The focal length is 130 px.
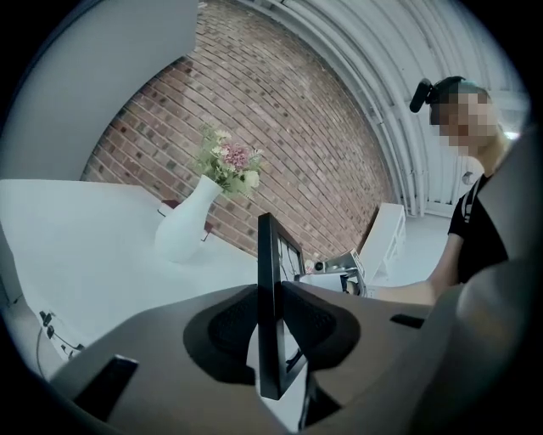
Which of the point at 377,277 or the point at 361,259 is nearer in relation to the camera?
the point at 361,259

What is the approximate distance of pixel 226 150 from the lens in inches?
7.71

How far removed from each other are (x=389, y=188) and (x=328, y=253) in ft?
4.972

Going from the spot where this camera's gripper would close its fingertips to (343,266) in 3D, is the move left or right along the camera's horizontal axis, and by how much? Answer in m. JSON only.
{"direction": "right", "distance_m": 0.131}

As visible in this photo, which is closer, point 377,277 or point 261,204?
point 261,204

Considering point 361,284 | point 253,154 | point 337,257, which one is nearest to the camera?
point 361,284

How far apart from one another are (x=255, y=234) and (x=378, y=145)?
1813 mm

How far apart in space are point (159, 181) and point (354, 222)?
1.534 meters

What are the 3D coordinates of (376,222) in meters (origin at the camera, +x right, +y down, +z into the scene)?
(1.198, 0.072, 1.232)

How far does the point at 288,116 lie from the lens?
0.695 metres

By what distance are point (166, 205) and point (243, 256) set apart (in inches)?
16.80

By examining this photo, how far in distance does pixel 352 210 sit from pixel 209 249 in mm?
1216

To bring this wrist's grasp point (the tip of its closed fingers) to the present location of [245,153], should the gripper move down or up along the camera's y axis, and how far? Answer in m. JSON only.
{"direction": "up", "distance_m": 0.176}

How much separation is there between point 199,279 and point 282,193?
0.632 m

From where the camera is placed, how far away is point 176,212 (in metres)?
0.237

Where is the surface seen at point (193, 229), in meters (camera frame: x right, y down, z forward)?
(-0.174, 0.031, 0.260)

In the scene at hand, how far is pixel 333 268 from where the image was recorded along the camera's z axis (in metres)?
0.224

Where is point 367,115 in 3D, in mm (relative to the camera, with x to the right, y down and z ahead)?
(1127, -1185, 1058)

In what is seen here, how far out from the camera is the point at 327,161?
34.53 inches

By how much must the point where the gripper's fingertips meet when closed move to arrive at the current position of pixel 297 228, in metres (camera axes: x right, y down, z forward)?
(0.167, 0.036, 0.753)

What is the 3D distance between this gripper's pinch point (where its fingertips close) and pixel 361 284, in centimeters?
17.3

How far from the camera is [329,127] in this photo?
0.841 m

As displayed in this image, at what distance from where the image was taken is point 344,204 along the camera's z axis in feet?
3.410

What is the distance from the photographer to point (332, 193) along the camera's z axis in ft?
3.109

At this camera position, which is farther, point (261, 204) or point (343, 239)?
point (343, 239)

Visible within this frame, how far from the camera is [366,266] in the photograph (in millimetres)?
1071

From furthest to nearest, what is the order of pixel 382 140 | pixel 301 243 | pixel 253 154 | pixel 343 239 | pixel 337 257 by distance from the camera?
1. pixel 382 140
2. pixel 343 239
3. pixel 301 243
4. pixel 253 154
5. pixel 337 257
